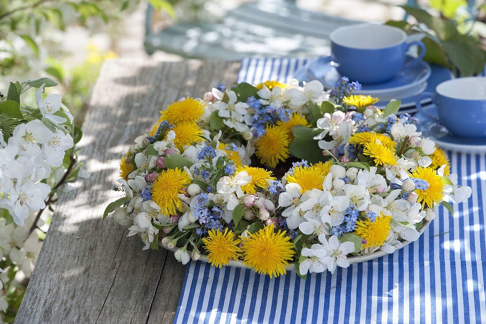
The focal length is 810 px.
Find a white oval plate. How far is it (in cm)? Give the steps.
Location: (291, 265)
Endpoints: (161, 246), (421, 234)
Apparent span = √((421 − 161)² + (246 − 234)²) = 260 px
Real span ≈ 23.7 cm
Depth = focal length × real span / apparent span = 810 × 23.7 / 260 = 73.8 cm
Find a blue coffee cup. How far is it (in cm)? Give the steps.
Location: (370, 52)
Endpoints: (331, 51), (424, 53)
Apparent span = √((424 − 331)² + (53 − 51)²) = 93 px
Real span ≈ 11.3 cm
Depth = focal length × real span / apparent span = 810 × 11.3 / 93 = 98.4 cm
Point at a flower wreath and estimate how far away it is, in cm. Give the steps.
Location: (282, 177)
Endpoints: (119, 179), (469, 188)
Apparent span = √((469 − 119)² + (188 − 179)²) = 350 px
Real span ≈ 32.5 cm
Depth = focal length × real span / apparent span = 810 × 32.5 / 350 = 75.2 cm
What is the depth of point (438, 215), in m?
0.83
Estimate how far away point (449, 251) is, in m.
0.78
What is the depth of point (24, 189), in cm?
69.6
